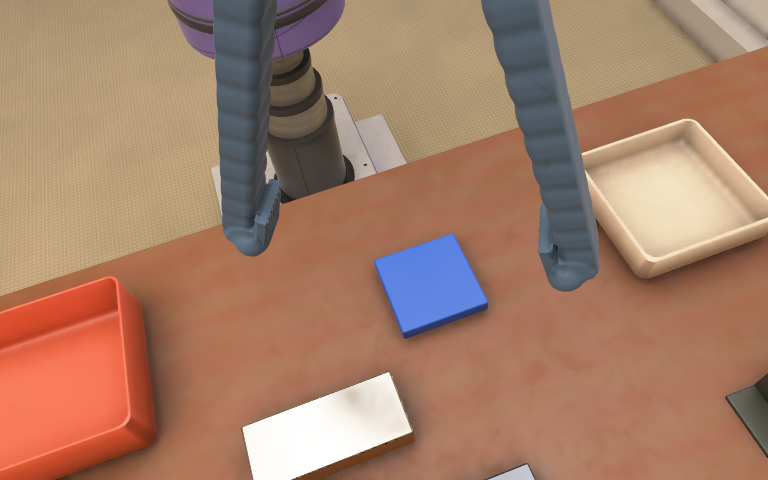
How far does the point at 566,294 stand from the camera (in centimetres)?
59.6

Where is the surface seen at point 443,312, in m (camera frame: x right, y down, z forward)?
(0.058, 0.071, 0.580)

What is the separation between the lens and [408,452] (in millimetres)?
524

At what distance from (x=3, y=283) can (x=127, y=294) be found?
1308 millimetres

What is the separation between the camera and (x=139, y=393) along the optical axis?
0.539m

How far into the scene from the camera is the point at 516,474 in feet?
1.580

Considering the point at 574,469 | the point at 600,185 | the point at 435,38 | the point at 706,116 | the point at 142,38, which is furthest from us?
the point at 142,38

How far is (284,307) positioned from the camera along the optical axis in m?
0.618

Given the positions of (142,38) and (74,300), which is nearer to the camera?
(74,300)

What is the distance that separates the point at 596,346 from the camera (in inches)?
22.16

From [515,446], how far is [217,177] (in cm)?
127.4

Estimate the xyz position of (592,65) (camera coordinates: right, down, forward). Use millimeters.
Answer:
(667, -558, 1904)

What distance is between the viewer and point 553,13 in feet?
6.786

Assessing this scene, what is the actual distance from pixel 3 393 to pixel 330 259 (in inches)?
13.75

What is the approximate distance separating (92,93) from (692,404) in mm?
2100

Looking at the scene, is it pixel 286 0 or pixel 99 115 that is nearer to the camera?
pixel 286 0

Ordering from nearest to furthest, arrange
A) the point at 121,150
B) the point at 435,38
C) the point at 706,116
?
the point at 706,116, the point at 121,150, the point at 435,38

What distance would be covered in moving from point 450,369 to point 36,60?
7.389 ft

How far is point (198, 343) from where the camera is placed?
0.604 metres

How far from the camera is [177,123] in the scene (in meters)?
1.932

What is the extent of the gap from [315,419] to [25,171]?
1.765 meters

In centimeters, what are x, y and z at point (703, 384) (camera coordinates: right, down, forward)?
(28.7, 13.0, 53.4)

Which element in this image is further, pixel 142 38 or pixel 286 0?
pixel 142 38
